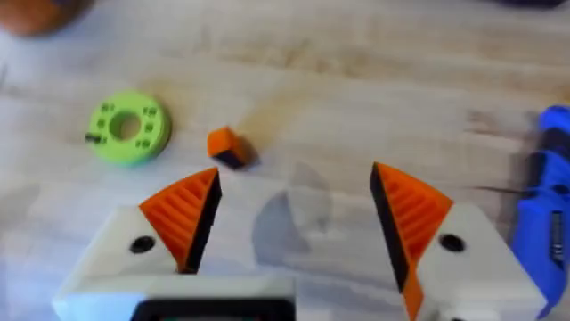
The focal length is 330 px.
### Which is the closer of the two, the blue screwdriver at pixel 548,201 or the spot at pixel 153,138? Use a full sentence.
Between the blue screwdriver at pixel 548,201 and the spot at pixel 153,138, the one more in the foreground is the blue screwdriver at pixel 548,201.

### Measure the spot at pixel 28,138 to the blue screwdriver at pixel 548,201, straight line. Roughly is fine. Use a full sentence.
The Euclidean distance from the spot at pixel 28,138 to the blue screwdriver at pixel 548,201 measures 57 cm.

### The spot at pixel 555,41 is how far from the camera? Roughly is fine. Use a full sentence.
Along the camera's viewing axis, the spot at pixel 555,41 is 38 cm out.

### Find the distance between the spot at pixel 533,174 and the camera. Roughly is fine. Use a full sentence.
The spot at pixel 533,174 is at a depth of 32 cm.

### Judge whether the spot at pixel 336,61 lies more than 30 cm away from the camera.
yes

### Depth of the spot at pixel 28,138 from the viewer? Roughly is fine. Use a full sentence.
The spot at pixel 28,138 sits 39 cm from the camera.

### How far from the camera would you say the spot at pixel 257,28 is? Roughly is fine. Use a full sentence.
The camera sees the spot at pixel 257,28 at a depth of 41 cm.

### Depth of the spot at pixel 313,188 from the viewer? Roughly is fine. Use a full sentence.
The spot at pixel 313,188 has a depth from the camera of 36 cm.

